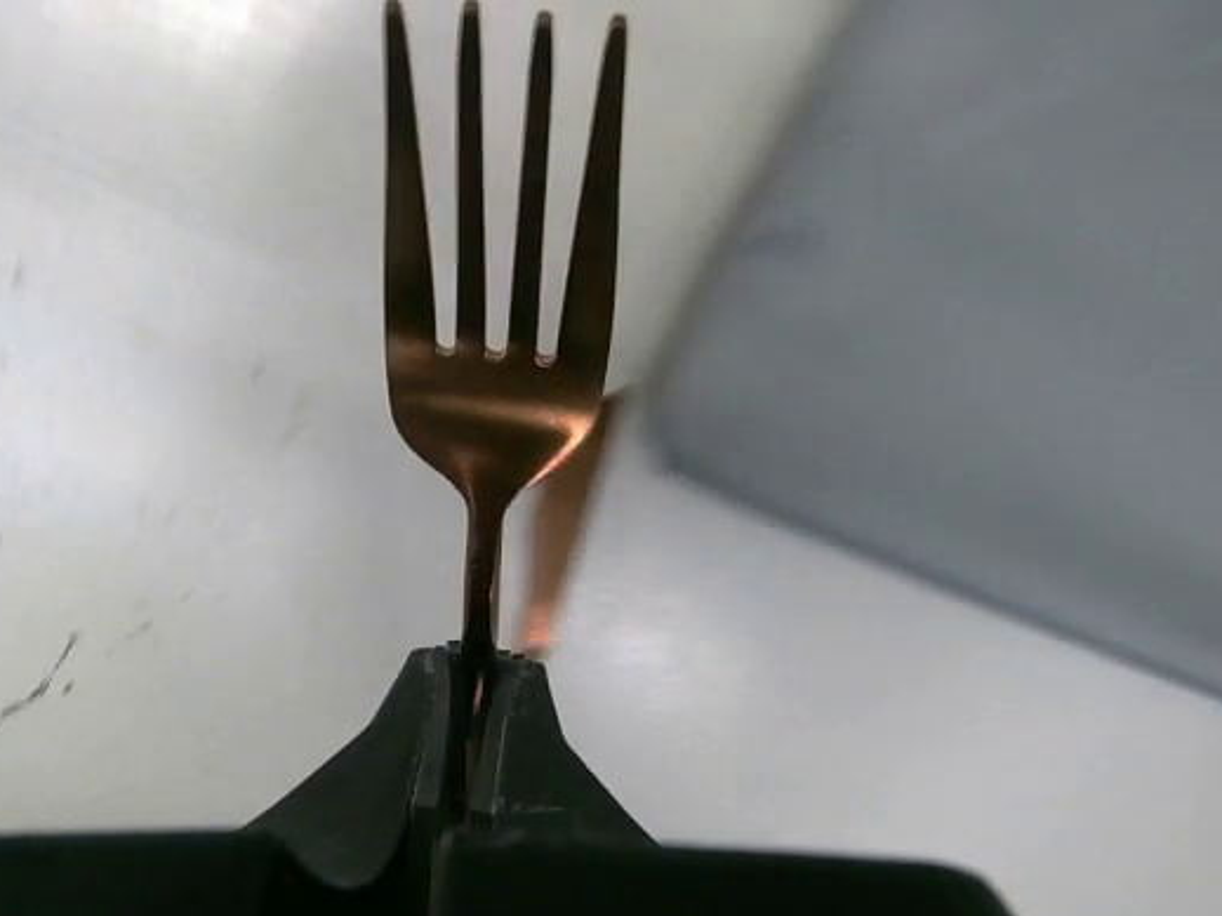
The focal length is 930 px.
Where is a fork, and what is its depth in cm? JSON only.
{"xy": [493, 417], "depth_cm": 12.2}
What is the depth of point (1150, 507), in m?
0.258
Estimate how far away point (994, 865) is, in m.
0.324
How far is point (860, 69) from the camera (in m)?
0.196
